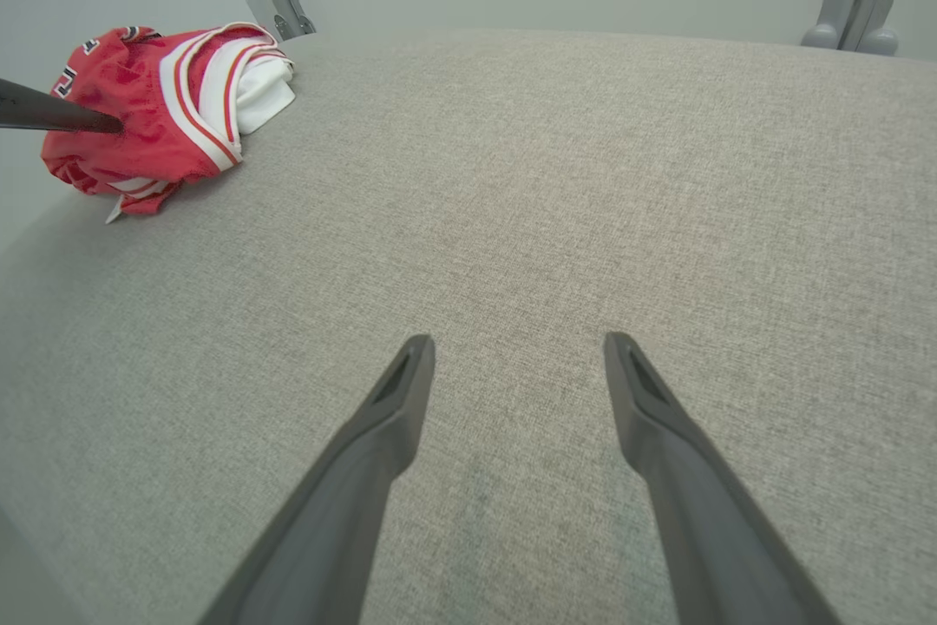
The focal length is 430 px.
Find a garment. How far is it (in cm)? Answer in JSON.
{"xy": [156, 104], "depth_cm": 28.0}
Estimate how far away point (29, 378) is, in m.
0.248
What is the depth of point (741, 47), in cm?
29.6
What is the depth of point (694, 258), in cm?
18.3
